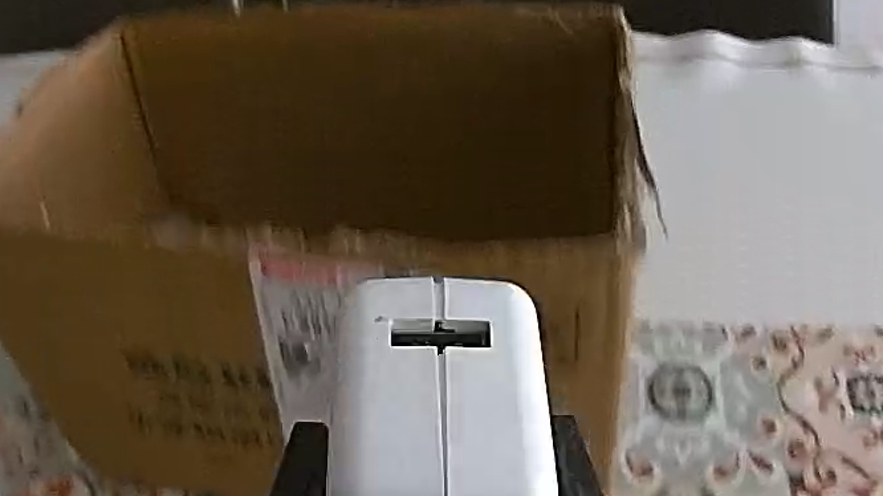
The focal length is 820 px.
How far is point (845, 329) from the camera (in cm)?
36.2
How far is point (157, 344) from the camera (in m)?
0.252
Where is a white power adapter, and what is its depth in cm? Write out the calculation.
Pixel: (438, 479)
Opposite edges: (329, 463), (554, 463)
Span in the image = 554 - 329 = 225 px
Real span ≈ 2.8 cm
Distance from the camera = focal length · real span / span in the image = 820 · 2.8 / 225 = 10.2 cm
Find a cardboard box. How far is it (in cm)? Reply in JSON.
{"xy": [180, 198], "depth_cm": 40.7}
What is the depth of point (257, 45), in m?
0.335
